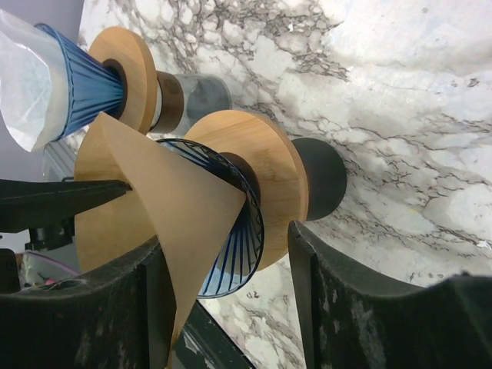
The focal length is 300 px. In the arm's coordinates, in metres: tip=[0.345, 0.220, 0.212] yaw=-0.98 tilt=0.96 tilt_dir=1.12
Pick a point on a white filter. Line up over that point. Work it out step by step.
White filter: at (33, 71)
Spot straight below the gripper: (290, 210)
Offset right in the picture ≈ -0.173 m
Offset up in the picture ≈ 0.103 m
Picture right, in the arm's axes = (cos(yaw), sin(yaw)) = (cos(-0.98), sin(-0.98)) = (0.557, -0.830)
Picture up, in the arm's axes = (-sin(yaw), cos(yaw)) = (0.830, 0.557)
Move = offset right × picture right + offset up × picture up = -0.173 × (0.557, -0.830) + 0.103 × (0.830, 0.557) = (-0.011, 0.201) m
Goal = tip + move = (0.345, 0.220) + (-0.011, 0.201) = (0.334, 0.421) m
Distance to move = √((-0.011)² + 0.201²) = 0.201 m
Lined up before moving (within 0.02 m)? 0.201 ≥ 0.02, so no
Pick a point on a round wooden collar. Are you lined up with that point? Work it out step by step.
Round wooden collar: at (118, 46)
Spot straight below the gripper: (290, 210)
Offset right in the picture ≈ -0.178 m
Offset up in the picture ≈ 0.142 m
Picture right, in the arm's axes = (cos(yaw), sin(yaw)) = (cos(-0.98), sin(-0.98)) = (0.557, -0.830)
Picture up, in the arm's axes = (-sin(yaw), cos(yaw)) = (0.830, 0.557)
Move = offset right × picture right + offset up × picture up = -0.178 × (0.557, -0.830) + 0.142 × (0.830, 0.557) = (0.019, 0.227) m
Goal = tip + move = (0.345, 0.220) + (0.019, 0.227) = (0.364, 0.447) m
Distance to move = √(0.019² + 0.227²) = 0.228 m
Lined up (within 0.02 m)? 0.228 ≥ 0.02, so no
